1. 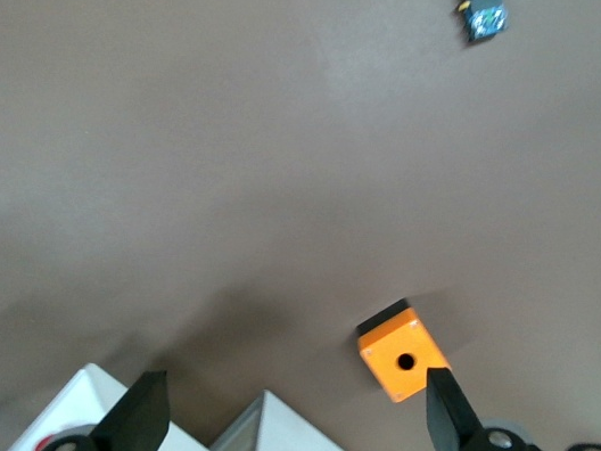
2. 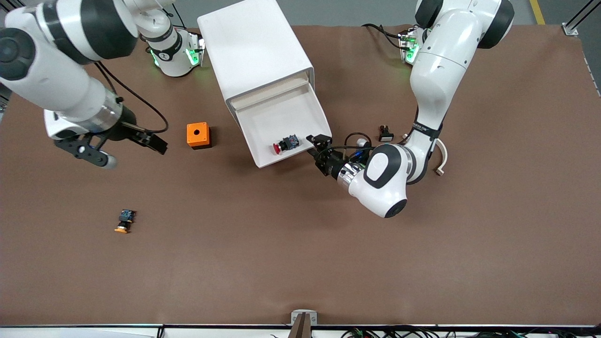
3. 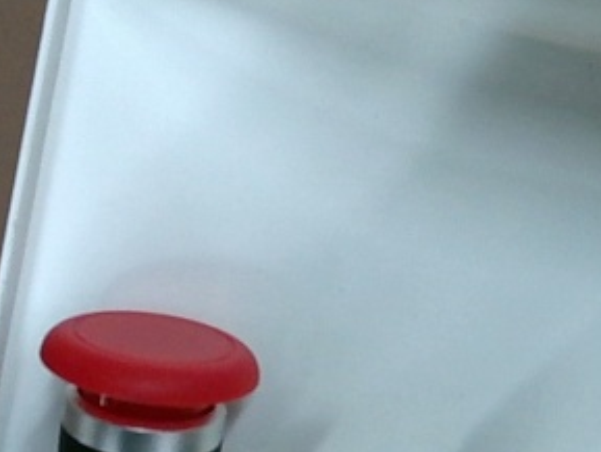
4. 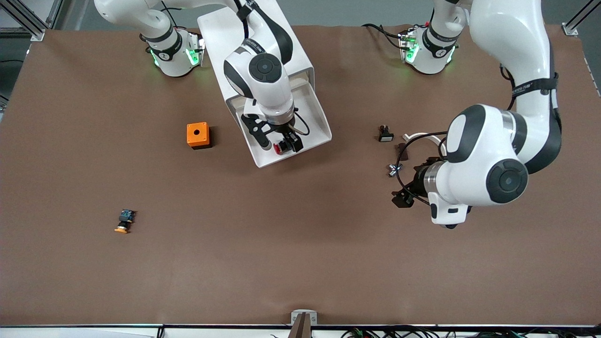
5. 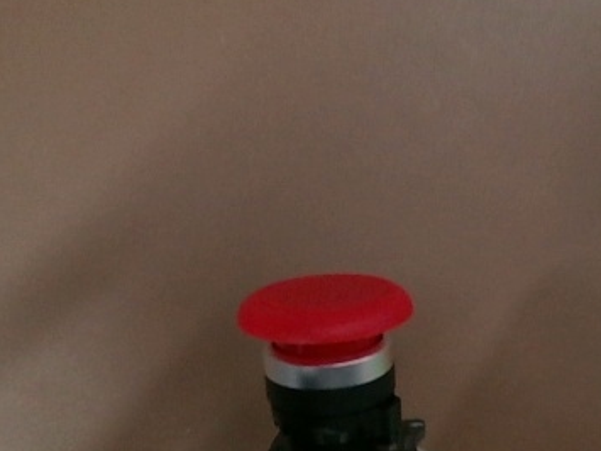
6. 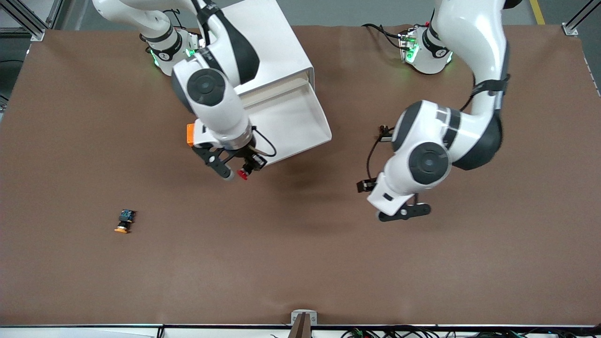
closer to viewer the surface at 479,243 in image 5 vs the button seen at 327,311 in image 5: button seen at 327,311 in image 5
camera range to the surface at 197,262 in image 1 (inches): 21.0
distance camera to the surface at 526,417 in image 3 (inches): 7.5
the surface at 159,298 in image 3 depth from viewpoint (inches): 6.7
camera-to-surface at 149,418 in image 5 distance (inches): 16.9
